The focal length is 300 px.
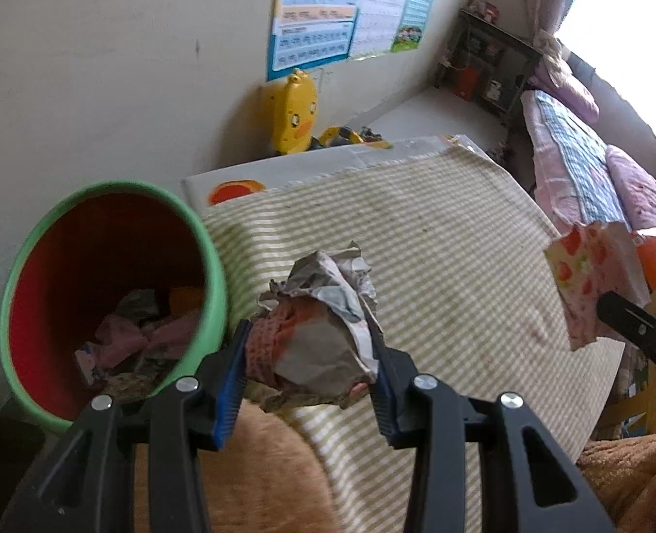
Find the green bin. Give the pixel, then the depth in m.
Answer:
(214, 287), 0.214 m

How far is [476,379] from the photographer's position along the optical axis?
0.250 metres

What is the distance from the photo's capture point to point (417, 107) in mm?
1617

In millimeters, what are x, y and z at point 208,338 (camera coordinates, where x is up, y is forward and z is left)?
(-51, 194, 83)

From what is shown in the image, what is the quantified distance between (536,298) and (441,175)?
0.228 m

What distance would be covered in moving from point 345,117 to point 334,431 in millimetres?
1143

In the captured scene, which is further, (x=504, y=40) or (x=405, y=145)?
(x=504, y=40)

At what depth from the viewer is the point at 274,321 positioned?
0.105 m

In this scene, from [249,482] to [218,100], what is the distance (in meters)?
0.638

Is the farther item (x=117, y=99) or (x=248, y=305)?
(x=117, y=99)

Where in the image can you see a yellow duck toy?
(293, 112)

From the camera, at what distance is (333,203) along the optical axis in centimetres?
33.3

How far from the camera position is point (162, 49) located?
0.331 meters

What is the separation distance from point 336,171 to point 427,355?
0.799 ft

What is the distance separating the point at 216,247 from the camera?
0.268m

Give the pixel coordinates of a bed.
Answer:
(571, 155)

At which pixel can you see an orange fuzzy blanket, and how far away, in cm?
(262, 495), 11.6 cm

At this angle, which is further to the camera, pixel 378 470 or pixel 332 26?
pixel 332 26

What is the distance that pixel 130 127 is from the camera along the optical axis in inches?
15.12

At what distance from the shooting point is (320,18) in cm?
57.9

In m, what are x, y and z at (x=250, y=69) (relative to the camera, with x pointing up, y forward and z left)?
(0.429, 0.534, 0.164)
